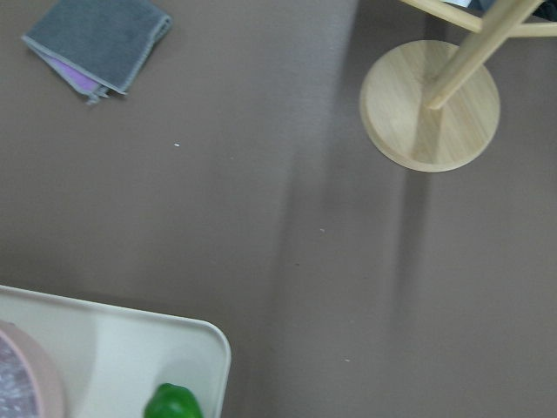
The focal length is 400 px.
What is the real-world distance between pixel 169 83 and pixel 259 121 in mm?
111

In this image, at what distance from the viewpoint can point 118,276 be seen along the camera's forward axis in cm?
40.9

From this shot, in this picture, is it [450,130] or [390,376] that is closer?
[390,376]

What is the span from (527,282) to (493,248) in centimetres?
4.7

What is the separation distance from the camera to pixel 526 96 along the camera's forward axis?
1.453 ft

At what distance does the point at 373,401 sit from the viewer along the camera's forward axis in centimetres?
38.6

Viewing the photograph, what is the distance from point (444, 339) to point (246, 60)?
36.1 cm

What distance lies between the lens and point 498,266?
40.9cm

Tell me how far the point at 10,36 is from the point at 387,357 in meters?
0.543

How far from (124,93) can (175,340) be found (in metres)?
0.268

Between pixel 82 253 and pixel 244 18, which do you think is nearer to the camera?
pixel 82 253

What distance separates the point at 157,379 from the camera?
15.30 inches

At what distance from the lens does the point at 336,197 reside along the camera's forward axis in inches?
16.66

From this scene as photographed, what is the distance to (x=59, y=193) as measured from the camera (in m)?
0.425

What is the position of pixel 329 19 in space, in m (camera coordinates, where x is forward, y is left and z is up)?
(0.462, -0.057, 0.216)

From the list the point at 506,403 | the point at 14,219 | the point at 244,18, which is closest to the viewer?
the point at 506,403

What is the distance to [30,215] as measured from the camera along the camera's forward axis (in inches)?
16.58

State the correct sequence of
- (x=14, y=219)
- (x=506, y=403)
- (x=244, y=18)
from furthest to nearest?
(x=244, y=18) > (x=14, y=219) > (x=506, y=403)

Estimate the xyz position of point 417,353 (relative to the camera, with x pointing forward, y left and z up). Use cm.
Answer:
(39.4, -13.5, -14.3)

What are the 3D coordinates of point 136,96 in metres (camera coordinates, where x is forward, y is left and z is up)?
(0.445, 0.159, 0.123)

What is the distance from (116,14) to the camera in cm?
45.4

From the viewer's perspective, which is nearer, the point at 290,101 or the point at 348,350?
the point at 348,350

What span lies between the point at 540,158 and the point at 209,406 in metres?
0.425
